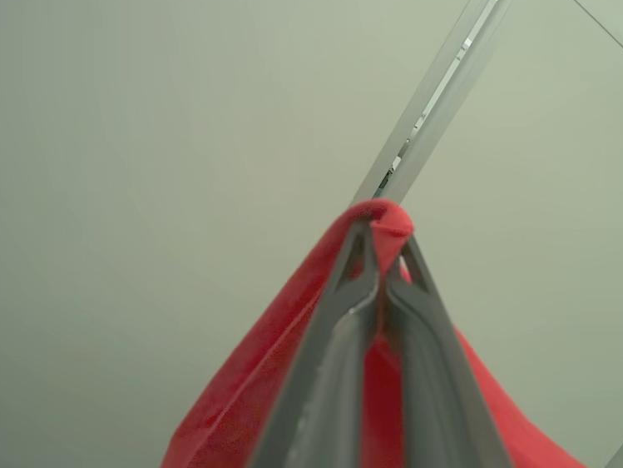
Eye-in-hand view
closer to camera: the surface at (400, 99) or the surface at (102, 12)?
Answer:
The surface at (102, 12).
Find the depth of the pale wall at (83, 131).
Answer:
Approximately 56.7 centimetres.
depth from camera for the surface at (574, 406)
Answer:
Approximately 96.3 centimetres.
